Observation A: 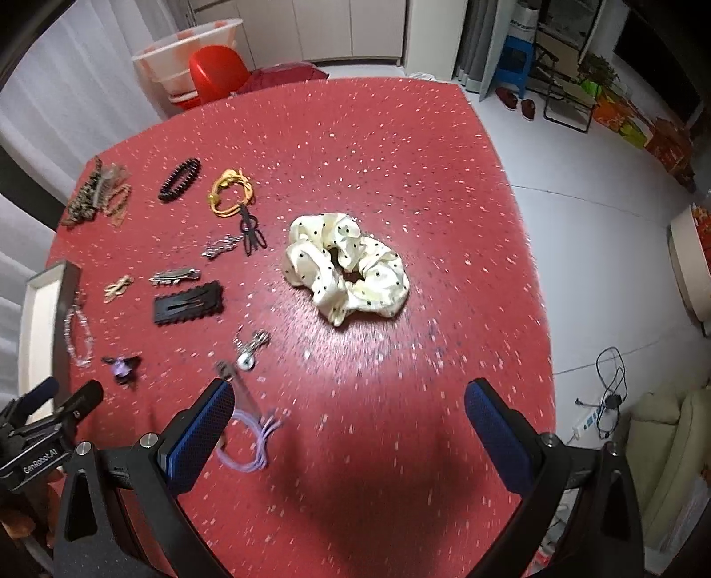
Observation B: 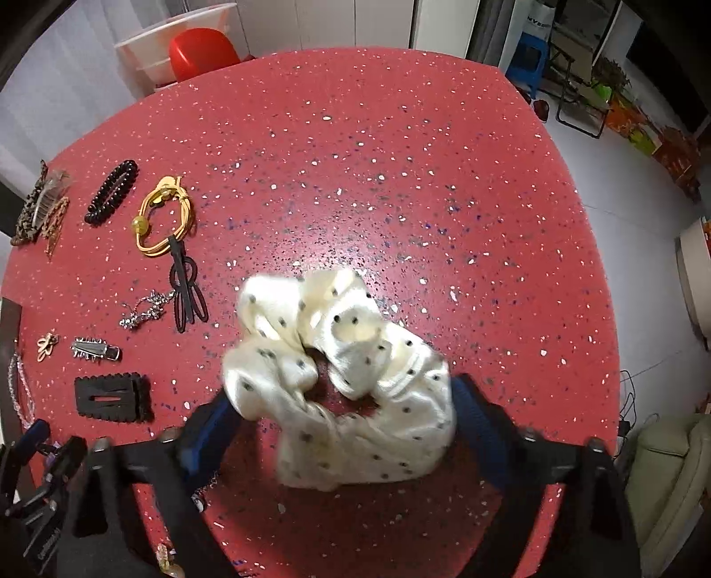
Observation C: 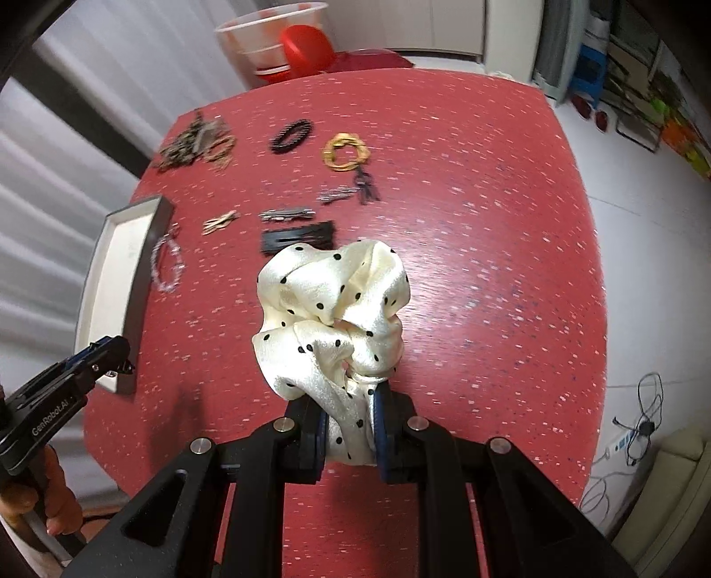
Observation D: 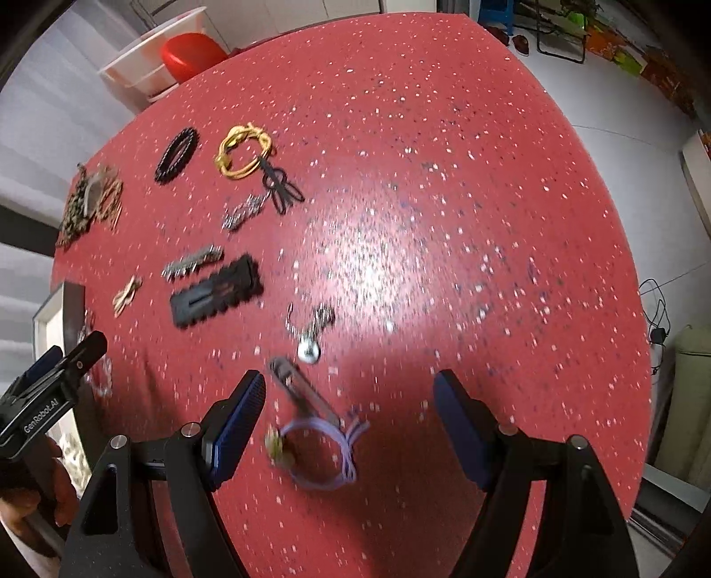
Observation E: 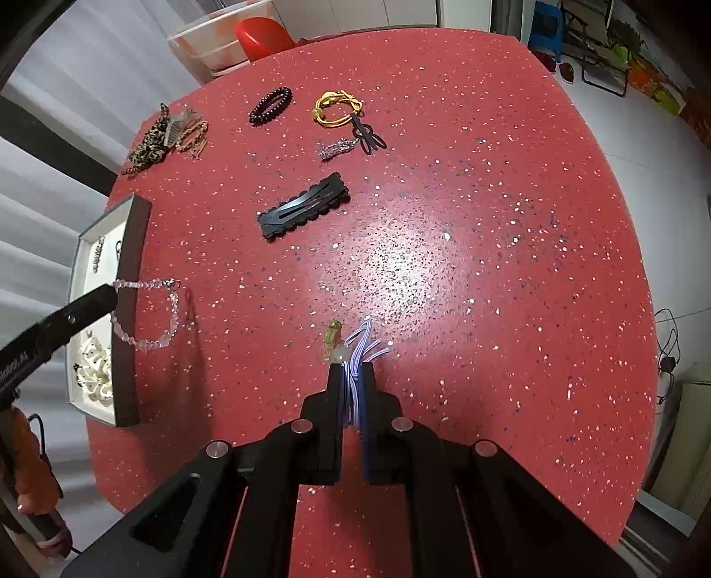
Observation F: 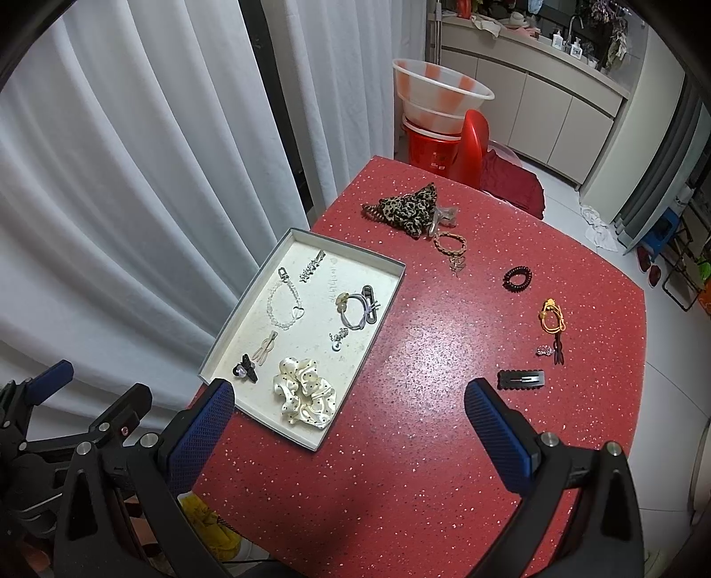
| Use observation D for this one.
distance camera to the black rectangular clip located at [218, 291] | 7 inches. |
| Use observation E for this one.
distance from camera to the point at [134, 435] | 9 inches. |
